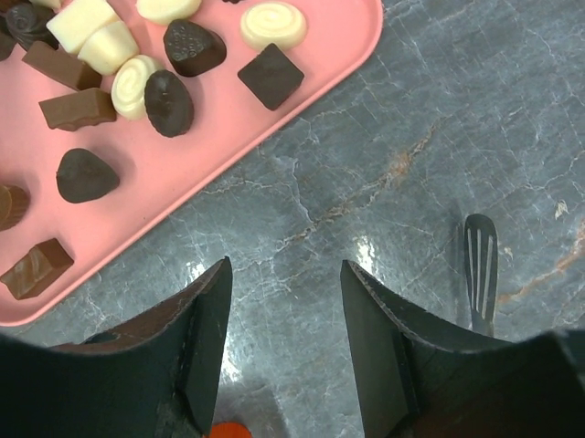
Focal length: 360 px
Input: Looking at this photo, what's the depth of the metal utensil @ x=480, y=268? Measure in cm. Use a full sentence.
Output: The distance from the camera to the metal utensil @ x=480, y=268 is 19.7 cm.
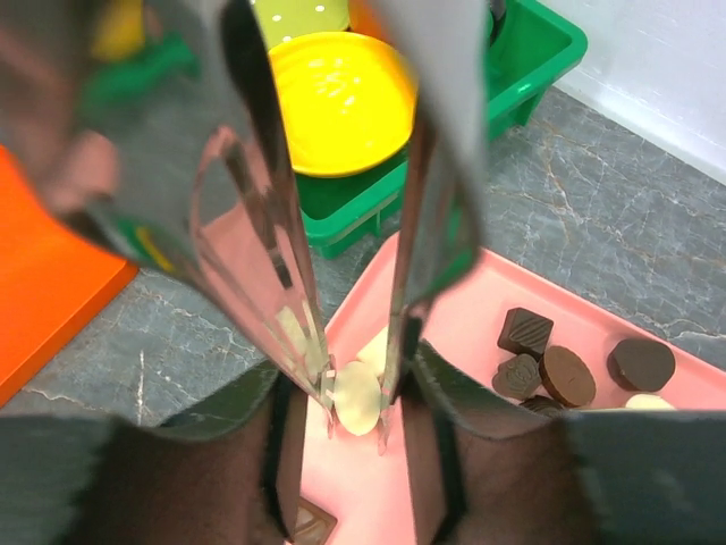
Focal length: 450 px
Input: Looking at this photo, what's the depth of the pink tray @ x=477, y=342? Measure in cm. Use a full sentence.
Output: The distance from the camera to the pink tray @ x=477, y=342 is 27.8 cm.
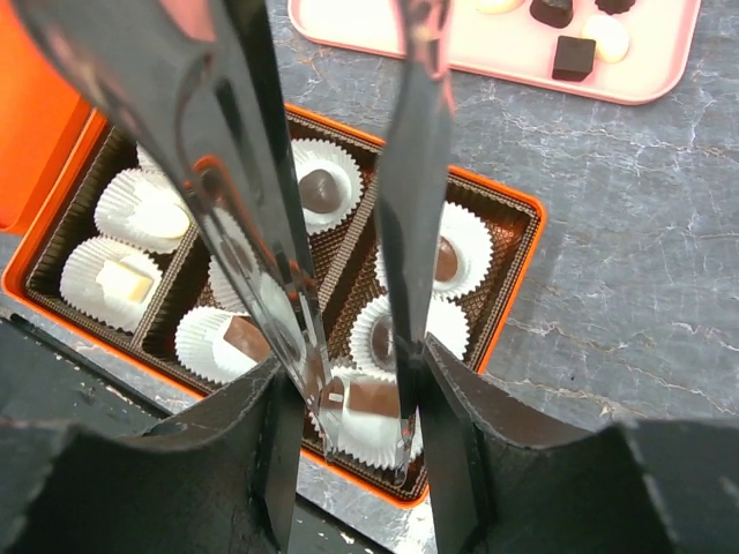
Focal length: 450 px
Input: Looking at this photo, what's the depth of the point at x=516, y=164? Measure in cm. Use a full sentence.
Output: The distance from the camera to the point at x=516, y=164 is 33.5 cm.
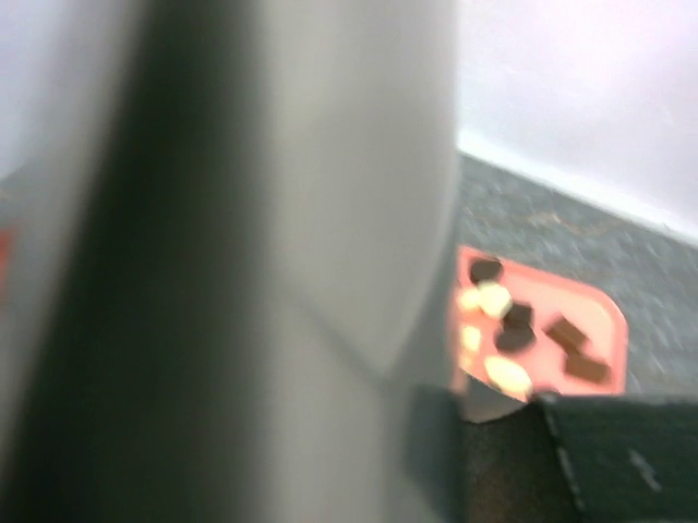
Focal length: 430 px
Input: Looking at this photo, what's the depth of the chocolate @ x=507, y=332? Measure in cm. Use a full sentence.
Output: The distance from the camera to the chocolate @ x=507, y=332 is 39.1 cm.
